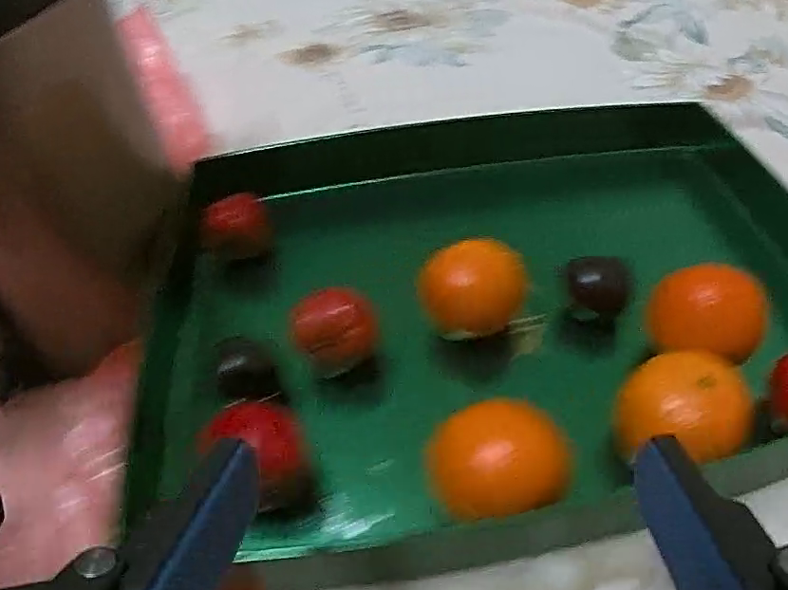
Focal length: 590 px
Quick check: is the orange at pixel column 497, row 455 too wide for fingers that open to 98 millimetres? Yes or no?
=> no
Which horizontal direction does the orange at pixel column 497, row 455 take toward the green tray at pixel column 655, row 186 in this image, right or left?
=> right
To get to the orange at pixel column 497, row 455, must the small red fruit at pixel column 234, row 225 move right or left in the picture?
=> right
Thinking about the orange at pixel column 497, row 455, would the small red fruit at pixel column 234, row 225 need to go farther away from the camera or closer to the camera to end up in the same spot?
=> closer
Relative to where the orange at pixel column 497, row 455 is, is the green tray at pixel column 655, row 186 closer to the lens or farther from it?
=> farther
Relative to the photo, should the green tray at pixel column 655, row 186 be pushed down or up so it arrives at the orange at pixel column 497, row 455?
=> down
